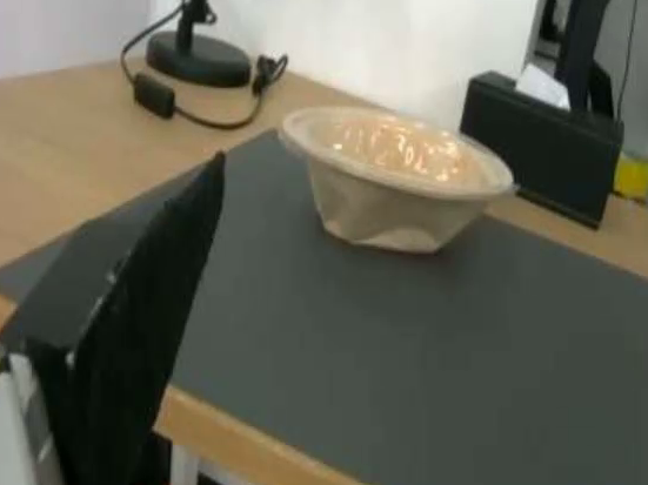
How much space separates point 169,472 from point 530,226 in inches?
35.53

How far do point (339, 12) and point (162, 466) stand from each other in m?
0.788

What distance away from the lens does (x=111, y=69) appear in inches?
30.16

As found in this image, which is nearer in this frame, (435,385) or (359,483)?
(359,483)

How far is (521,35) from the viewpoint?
2.750 feet

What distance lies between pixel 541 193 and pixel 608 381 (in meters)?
0.305

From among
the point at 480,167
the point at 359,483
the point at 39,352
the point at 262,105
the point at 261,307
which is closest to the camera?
the point at 39,352

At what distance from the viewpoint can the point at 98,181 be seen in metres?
0.525

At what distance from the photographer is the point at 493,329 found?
1.489 ft

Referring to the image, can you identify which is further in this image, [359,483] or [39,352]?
[359,483]

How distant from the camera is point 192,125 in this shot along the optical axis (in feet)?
2.205

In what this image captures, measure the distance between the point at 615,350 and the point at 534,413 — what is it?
132 millimetres

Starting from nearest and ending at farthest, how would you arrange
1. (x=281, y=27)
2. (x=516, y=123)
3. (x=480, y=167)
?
(x=480, y=167) < (x=516, y=123) < (x=281, y=27)

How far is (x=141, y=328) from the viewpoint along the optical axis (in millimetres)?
102

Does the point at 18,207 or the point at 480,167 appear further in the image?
the point at 480,167

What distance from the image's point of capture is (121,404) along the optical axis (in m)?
0.097

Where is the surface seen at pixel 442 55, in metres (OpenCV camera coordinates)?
(0.190, -0.225, 0.890)

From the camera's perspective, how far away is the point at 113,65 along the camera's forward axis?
0.785 meters

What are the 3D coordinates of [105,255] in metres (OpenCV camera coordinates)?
(-0.035, 0.001, 0.099)

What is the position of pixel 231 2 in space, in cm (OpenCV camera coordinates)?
(-16.0, -31.7, 101.4)

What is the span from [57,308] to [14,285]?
13.29 inches

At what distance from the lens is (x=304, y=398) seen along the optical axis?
36.0 centimetres

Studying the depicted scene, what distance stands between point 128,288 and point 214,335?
0.984 feet
